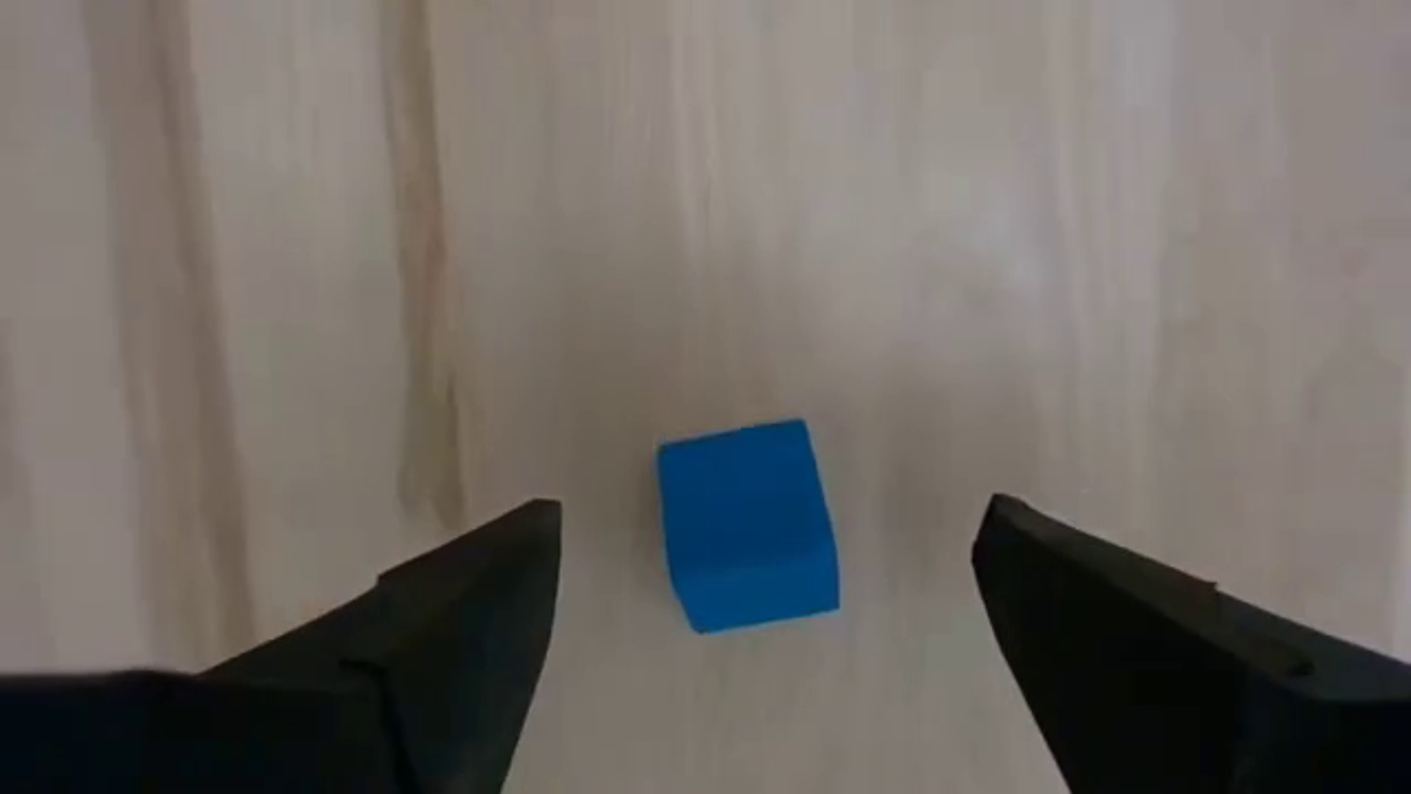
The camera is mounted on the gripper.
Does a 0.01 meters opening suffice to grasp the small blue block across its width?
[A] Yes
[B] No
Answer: B
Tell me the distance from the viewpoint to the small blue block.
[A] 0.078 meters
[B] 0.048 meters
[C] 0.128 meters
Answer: C
